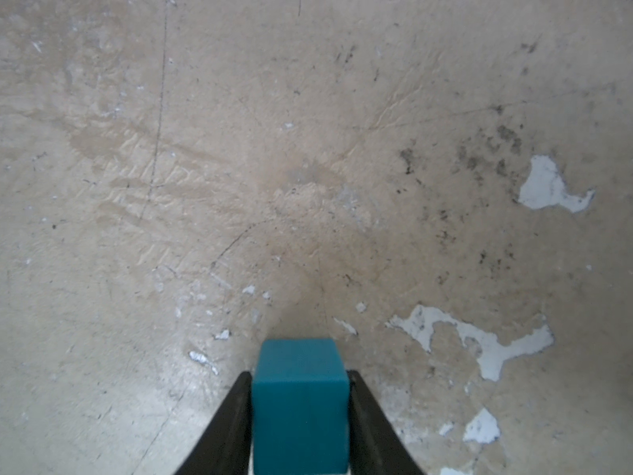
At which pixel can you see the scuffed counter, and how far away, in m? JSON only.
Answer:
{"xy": [206, 164], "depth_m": 0.103}

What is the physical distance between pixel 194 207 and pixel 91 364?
0.07 meters

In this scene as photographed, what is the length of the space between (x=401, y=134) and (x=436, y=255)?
0.05 meters

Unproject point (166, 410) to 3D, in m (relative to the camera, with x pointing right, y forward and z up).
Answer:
(-0.061, 0.105, -0.065)

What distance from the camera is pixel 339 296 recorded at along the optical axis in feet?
0.36

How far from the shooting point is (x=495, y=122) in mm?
114

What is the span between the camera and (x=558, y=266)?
11.9 centimetres

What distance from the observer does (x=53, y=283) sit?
0.324 ft

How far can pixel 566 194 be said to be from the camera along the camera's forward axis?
0.12 m

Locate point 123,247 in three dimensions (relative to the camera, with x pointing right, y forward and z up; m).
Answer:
(-0.077, 0.101, -0.004)

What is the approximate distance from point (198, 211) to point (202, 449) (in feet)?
0.24

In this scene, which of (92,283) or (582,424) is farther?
(582,424)

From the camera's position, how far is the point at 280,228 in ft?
0.35

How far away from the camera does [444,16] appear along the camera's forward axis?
0.364 feet

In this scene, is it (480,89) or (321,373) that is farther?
(480,89)

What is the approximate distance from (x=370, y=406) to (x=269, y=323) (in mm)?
48

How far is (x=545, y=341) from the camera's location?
12.0 cm

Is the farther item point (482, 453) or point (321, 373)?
point (482, 453)

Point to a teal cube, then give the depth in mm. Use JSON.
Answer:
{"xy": [300, 407], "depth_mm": 79}
